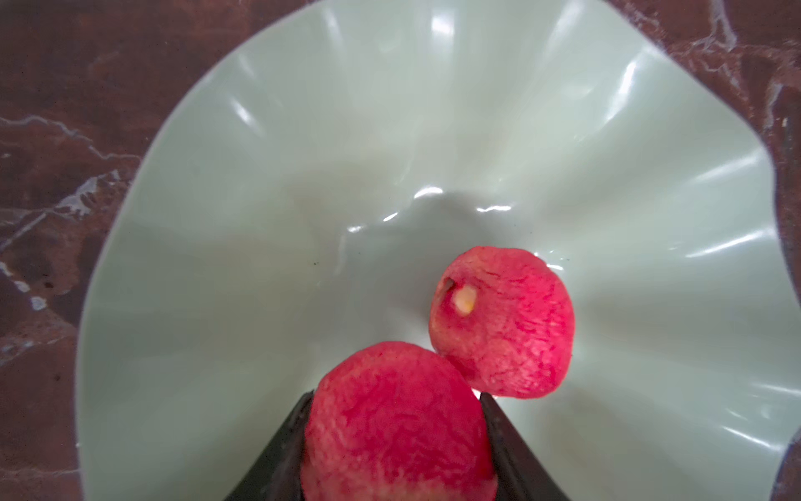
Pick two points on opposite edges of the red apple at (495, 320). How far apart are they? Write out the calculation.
True size ≈ 4.9 cm
Edges: (430, 313), (573, 330)
Size in pixels = √((573 - 430)² + (330 - 313)²) = 144 px
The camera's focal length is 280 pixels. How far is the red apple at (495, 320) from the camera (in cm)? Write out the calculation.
Depth = focal length · true size / size in pixels = 280 · 4.9 / 144 = 9.5 cm
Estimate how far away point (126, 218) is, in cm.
7.1
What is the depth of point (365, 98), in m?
0.10
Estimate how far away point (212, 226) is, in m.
0.09
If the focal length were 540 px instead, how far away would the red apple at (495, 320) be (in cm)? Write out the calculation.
Depth = focal length · true size / size in pixels = 540 · 4.9 / 144 = 18.4 cm
